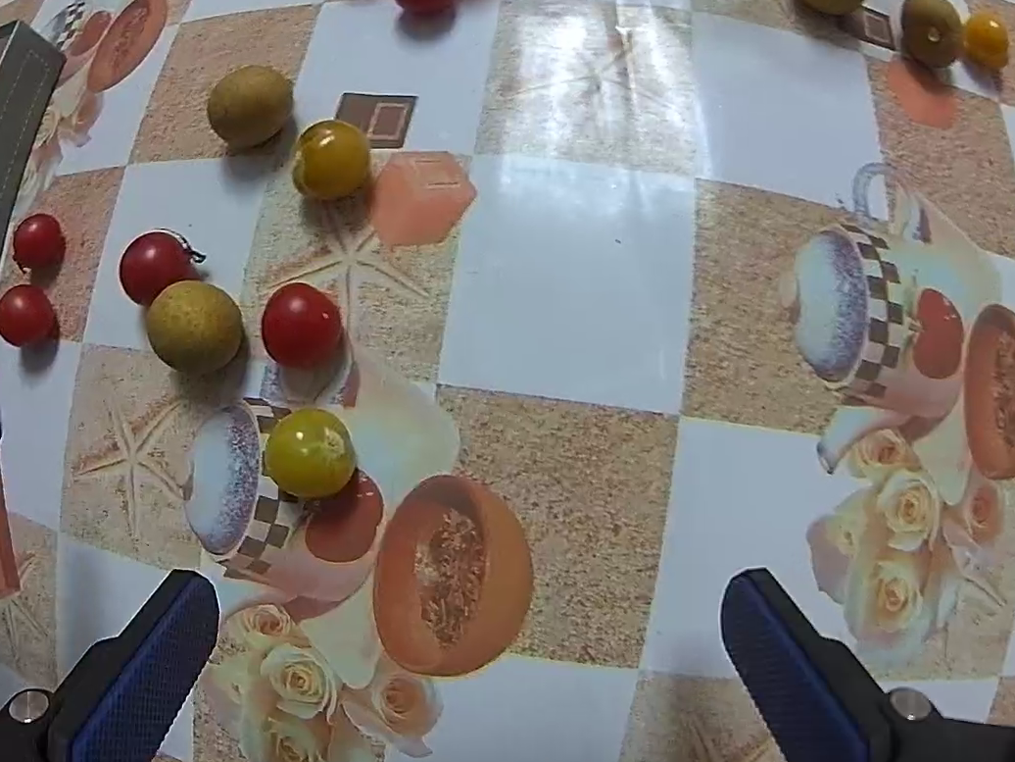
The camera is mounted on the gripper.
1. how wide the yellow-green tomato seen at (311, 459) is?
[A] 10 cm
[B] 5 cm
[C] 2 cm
[C] 2 cm
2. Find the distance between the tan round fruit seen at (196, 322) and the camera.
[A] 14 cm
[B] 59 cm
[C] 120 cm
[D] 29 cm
[A] 14 cm
